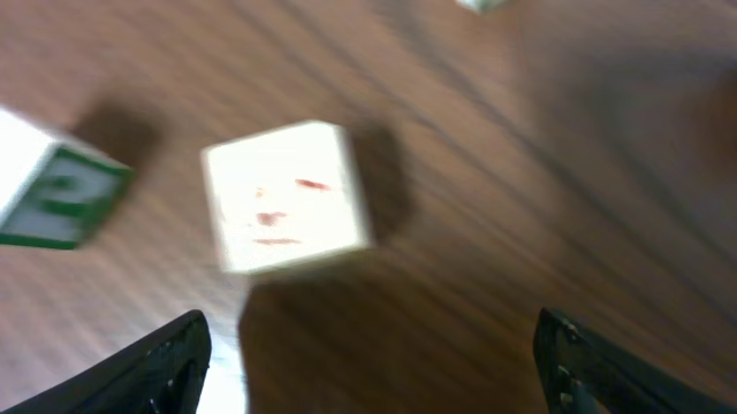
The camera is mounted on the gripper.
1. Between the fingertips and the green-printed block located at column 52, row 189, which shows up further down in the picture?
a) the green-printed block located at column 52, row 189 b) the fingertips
b
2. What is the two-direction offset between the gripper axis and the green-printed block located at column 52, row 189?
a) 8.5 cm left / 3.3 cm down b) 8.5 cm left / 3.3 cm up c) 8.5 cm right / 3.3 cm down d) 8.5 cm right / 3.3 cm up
b
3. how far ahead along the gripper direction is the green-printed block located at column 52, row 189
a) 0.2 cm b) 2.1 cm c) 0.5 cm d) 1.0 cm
b
